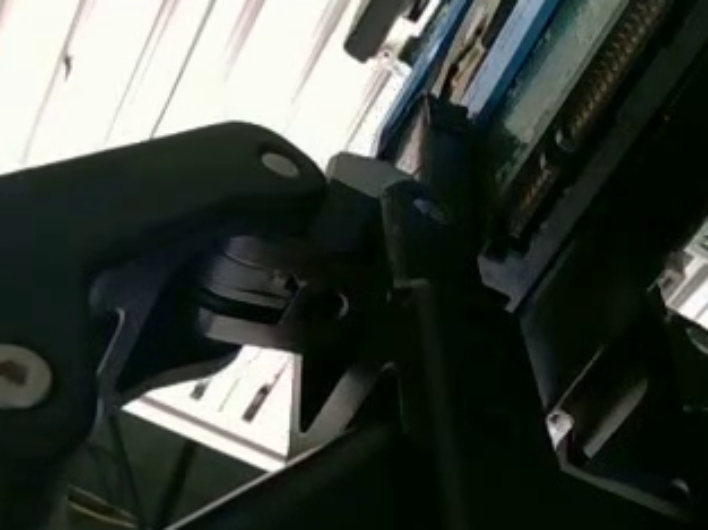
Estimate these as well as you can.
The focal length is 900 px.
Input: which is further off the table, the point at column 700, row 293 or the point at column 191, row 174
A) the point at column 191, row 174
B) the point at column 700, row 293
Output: A)
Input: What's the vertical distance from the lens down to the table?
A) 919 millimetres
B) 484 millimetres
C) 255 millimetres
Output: B)
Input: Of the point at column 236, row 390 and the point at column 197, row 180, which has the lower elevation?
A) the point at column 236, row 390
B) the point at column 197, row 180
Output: A)
